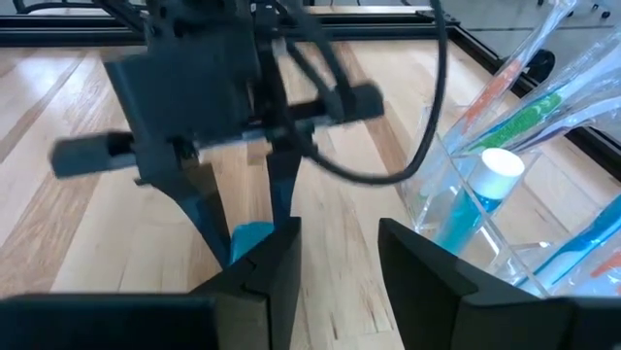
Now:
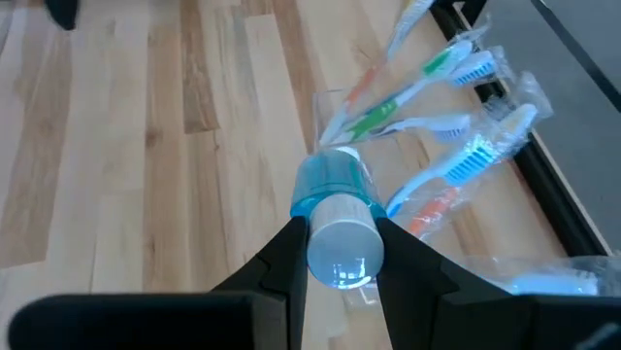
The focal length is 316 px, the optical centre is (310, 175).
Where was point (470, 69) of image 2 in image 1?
out of view
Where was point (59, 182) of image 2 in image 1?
[88, 209]
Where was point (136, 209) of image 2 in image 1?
[181, 246]
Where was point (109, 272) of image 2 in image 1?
hidden
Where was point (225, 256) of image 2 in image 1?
[304, 317]
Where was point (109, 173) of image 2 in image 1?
[152, 203]
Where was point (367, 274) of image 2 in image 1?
moved
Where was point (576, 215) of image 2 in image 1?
out of view
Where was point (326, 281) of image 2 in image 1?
moved
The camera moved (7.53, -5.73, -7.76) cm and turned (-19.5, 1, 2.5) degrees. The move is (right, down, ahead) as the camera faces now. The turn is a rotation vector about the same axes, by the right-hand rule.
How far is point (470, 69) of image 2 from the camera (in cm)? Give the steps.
In image 1: out of view, so can't triangulate
Depth ≈ 20.2 cm
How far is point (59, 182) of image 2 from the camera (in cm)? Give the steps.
In image 1: (88, 209)
Lens distortion: small
With the camera's turn undone = (88, 209) rotated by (19.5, -1, -2.5) degrees = (75, 110)
Parallax in y = 110 − 182 = -72 px
Pixels from centre = 110 − 175 = -65 px
Depth = (focal length × move down − pixels from centre × move ahead) ÷ parallax = (316 × (-5.73) − (-65) × (-7.76)) ÷ (-72) = (-1810.68 − 504.4) ÷ (-72) = -2315.08 ÷ (-72) = 32.2 cm
